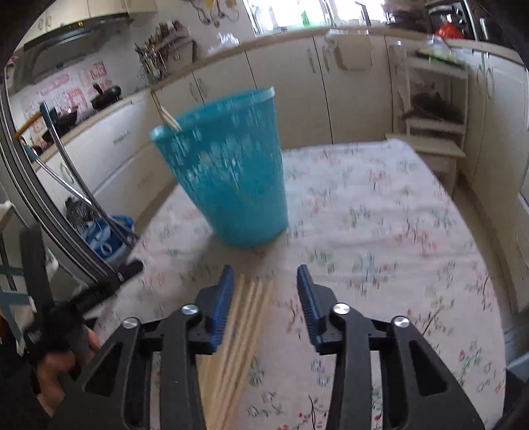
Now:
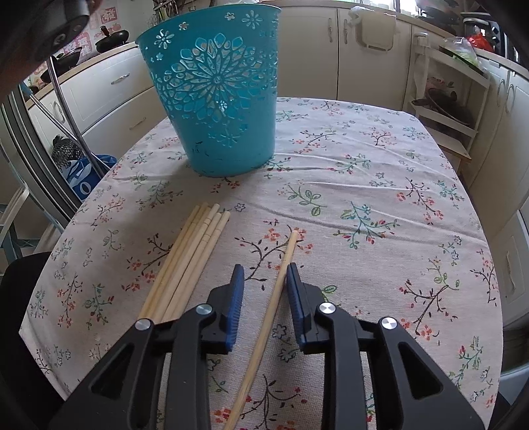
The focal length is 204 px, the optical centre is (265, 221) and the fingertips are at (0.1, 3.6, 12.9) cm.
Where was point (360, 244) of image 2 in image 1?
[368, 291]
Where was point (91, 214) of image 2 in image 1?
[134, 289]
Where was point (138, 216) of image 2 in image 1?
[182, 290]
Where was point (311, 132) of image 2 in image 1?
[316, 190]
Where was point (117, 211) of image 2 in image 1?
[159, 285]
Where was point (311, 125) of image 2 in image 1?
[315, 181]
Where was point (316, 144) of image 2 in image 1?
[322, 202]
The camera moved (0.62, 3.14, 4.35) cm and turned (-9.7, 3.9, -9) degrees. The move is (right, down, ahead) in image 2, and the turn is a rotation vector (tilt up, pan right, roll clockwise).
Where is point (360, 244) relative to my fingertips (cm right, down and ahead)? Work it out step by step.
In image 1: (368, 291)
Lens distortion: too large to triangulate
Estimated depth ≈ 13.8 cm
Right of the camera ≈ 6.9 cm
Down from the camera ≈ 1.7 cm
Offset = (right, down, depth) - fingertips = (6.9, 1.7, 13.8) - (0.1, 3.6, 12.9) = (6.8, -1.9, 0.9) cm
Would closing now pinch that exact spot? no
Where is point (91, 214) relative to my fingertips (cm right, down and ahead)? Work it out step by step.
In image 1: (134, 289)
Lens distortion: too large to triangulate
Estimated depth ≈ 19.0 cm
Right of the camera ≈ -22.5 cm
Down from the camera ≈ -0.9 cm
Offset = (right, down, depth) - fingertips = (-22.5, -0.9, 19.0) - (0.1, 3.6, 12.9) = (-22.6, -4.5, 6.1) cm
Would closing now pinch that exact spot? no
